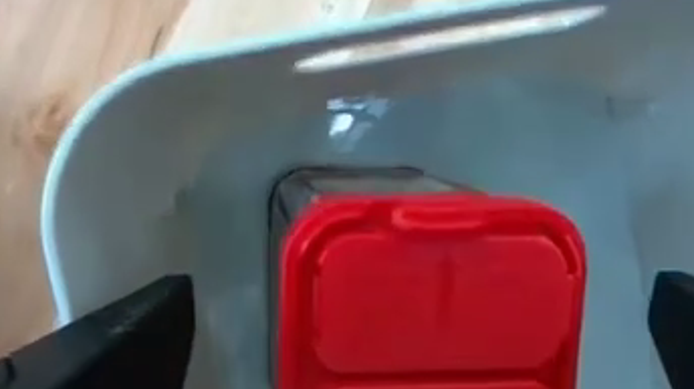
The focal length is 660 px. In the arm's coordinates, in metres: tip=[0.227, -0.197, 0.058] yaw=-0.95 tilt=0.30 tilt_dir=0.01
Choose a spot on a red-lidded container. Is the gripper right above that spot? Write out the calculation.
Red-lidded container: pixel (432, 279)
Going straight down, the gripper lands at: (424, 299)
Gap right in the picture ≈ -0.003 m
Gap up in the picture ≈ 0.007 m
Picture right, in the arm's axes = (cos(yaw), sin(yaw)) = (cos(-0.95), sin(-0.95)) = (0.582, -0.813)
Picture up, in the arm's axes = (-sin(yaw), cos(yaw)) = (0.813, 0.582)
Move = gap right × picture right + gap up × picture up = -0.003 × (0.582, -0.813) + 0.007 × (0.813, 0.582) = (0.004, 0.007) m
New position = tip + move = (0.227, -0.197) + (0.004, 0.007) = (0.231, -0.190) m
Distance to move = √(0.004² + 0.007²) = 0.008 m
Lined up (within 0.02 m)? 0.008 < 0.02, so yes
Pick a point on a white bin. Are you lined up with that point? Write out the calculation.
White bin: pixel (630, 99)
Going straight down, the gripper lands at: (424, 299)
Gap right in the picture ≈ 0.078 m
Gap up in the picture ≈ 0.035 m
Picture right, in the arm's axes = (cos(yaw), sin(yaw)) = (cos(-0.95), sin(-0.95)) = (0.582, -0.813)
Picture up, in the arm's axes = (-sin(yaw), cos(yaw)) = (0.813, 0.582)
Move = gap right × picture right + gap up × picture up = 0.078 × (0.582, -0.813) + 0.035 × (0.813, 0.582) = (0.074, -0.043) m
New position = tip + move = (0.227, -0.197) + (0.074, -0.043) = (0.301, -0.240) m
Distance to move = √(0.074² + (-0.043)²) = 0.086 m
Lined up (within 0.02 m)? 0.086 ≥ 0.02, so no
